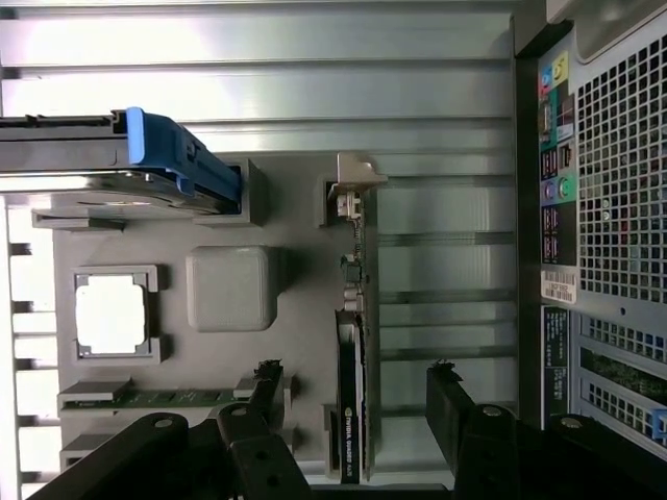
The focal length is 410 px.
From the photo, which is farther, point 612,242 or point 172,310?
point 172,310

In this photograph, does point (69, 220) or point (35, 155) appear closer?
point (35, 155)

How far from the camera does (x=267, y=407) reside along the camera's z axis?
0.376 ft

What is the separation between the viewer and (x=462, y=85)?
277mm

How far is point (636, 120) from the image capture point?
18.5cm

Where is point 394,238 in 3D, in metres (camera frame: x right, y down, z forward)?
(0.043, -0.012, 0.282)

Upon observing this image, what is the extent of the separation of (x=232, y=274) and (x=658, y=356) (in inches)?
7.69

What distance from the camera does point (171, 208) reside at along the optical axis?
0.197 meters

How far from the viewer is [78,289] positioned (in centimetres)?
25.9

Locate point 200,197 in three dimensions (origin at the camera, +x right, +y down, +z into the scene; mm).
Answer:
(-59, -26, 183)

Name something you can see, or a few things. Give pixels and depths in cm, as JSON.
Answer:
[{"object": "square processor", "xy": [109, 314], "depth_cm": 25.9}, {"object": "memory stick", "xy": [172, 396], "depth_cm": 26.5}, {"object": "gpu", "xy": [351, 355], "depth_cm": 20.2}, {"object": "hard drive", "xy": [116, 168], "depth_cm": 12.5}]

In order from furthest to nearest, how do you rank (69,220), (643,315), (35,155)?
(69,220) > (643,315) > (35,155)

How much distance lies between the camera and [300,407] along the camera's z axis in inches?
10.97

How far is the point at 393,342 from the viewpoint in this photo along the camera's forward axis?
0.284 m

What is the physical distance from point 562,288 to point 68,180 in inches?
9.93

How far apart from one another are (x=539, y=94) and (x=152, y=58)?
0.844ft

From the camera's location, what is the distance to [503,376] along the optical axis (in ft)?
0.932

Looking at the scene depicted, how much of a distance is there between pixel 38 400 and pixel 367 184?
0.928 feet
